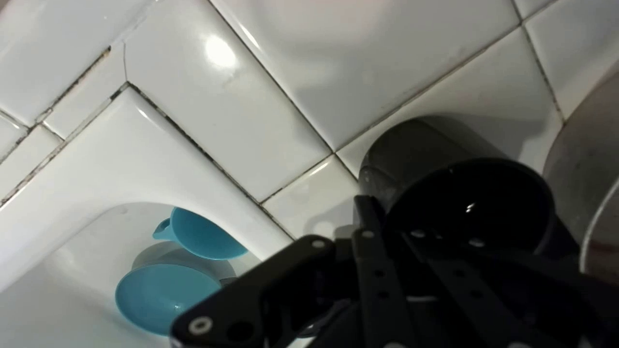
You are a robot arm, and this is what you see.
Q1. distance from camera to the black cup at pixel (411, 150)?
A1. Its depth is about 16.1 cm.

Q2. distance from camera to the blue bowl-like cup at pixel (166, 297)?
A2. Its depth is about 48.8 cm.

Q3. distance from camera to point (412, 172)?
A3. Its depth is about 14.8 cm.

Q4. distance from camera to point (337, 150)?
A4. Its depth is about 19.9 cm.

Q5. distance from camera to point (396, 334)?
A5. Its depth is about 7.3 cm.

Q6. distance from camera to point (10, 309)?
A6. Its depth is about 41.2 cm.

